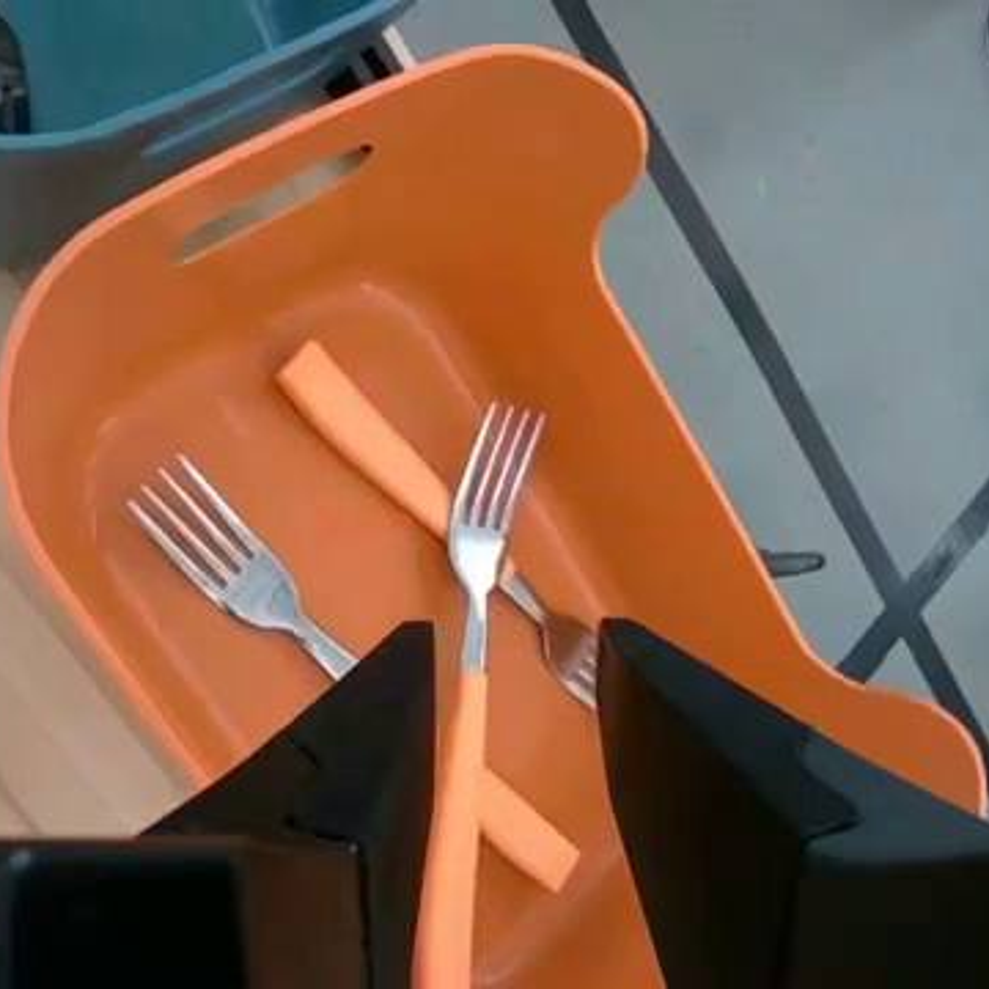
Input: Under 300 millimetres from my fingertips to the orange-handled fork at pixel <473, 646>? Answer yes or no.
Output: yes
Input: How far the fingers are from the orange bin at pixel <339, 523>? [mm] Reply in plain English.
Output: roughly 200 millimetres
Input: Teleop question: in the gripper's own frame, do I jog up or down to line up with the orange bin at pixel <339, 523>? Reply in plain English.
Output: Shift down.
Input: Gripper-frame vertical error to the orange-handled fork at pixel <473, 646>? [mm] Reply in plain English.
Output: It's 102 millimetres down in the gripper's frame.
